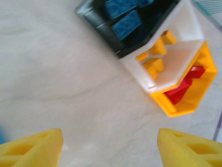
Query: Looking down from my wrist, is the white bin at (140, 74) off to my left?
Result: no
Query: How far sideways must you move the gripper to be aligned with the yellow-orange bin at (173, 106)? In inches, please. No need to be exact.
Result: right: 7
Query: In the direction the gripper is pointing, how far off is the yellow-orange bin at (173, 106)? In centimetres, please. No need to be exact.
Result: 24
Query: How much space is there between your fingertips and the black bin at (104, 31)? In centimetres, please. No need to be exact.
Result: 20
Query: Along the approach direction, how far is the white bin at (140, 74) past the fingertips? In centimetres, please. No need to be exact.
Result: 21
